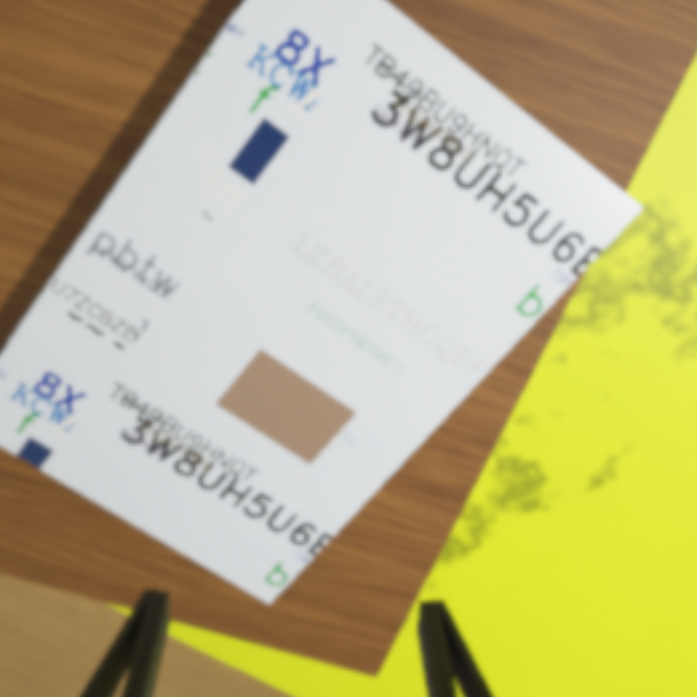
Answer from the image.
- Can you estimate how far pixel column 676, row 652 is from the book at column 292, row 279? Answer in m.
- roughly 0.276 m
- How far off is the book at column 292, row 279 from whoever took this picture? Answer in m.
- roughly 0.279 m
- Tell me the distance between the camera and pixel column 676, row 652. Answer in m.
- roughly 0.398 m
- What's the z-distance of pixel column 297, row 671 from the camera? Answer in m.
- roughly 0.395 m
- need distance pixel column 297, row 671 to pixel column 57, row 137
Answer in m.
- roughly 0.283 m
- How far off is pixel column 441, row 535 from whoever took this picture? Answer in m.
- roughly 0.358 m
- Find the depth of pixel column 57, row 137. Answer in m.
- roughly 0.263 m
- how far away is pixel column 198, row 361 from the camera in this shot
Answer in m.
- roughly 0.294 m
